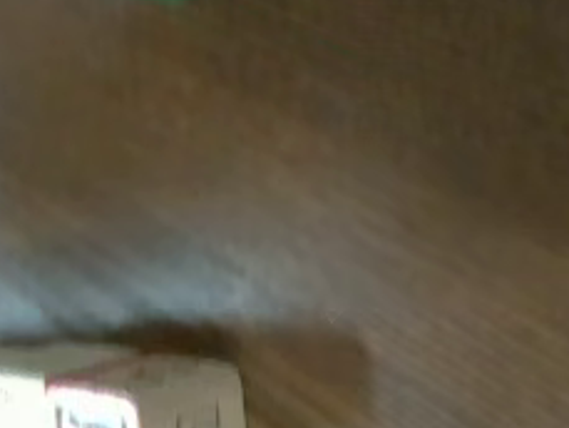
Operator: Of the spot at (60, 354) and the spot at (537, 297), which has the smaller depth?
Robot: It looks like the spot at (537, 297) is nearer.
Operator: How far from the camera would you say the spot at (311, 327) is?
Robot: Estimated at 6.5 in.
Operator: How far off is the spot at (537, 297) from the spot at (311, 327)?
Robot: The distance is about 1.9 in.
